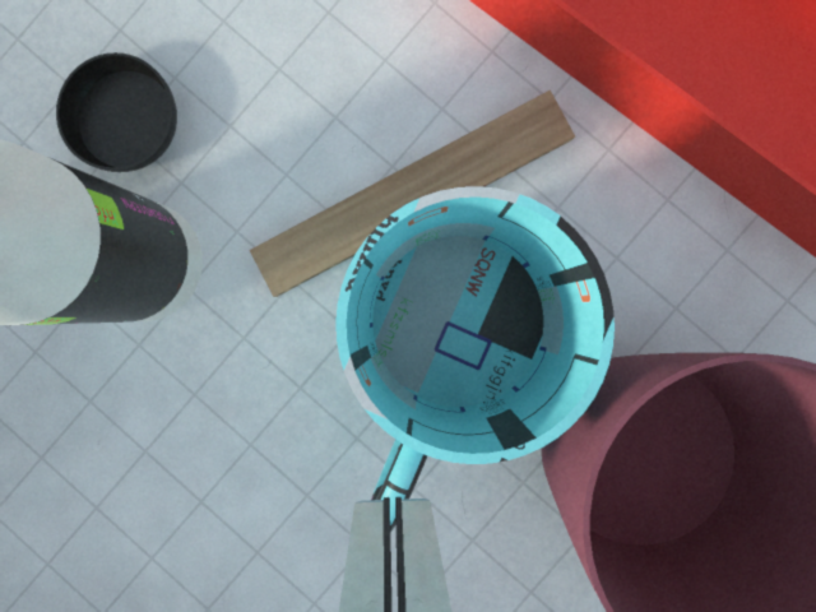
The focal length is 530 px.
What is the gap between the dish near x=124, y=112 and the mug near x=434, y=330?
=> 4.3 inches
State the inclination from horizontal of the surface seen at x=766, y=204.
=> 90 deg
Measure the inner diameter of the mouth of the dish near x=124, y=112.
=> 2.0 inches
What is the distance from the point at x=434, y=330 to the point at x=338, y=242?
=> 2.3 inches
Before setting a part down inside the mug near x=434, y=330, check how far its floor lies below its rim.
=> 3.1 inches
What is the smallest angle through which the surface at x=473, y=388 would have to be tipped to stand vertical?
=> 90 deg
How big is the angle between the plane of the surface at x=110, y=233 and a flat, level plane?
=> 90 deg
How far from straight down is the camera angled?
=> 2 deg
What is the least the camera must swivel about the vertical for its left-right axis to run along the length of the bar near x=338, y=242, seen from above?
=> 28 deg
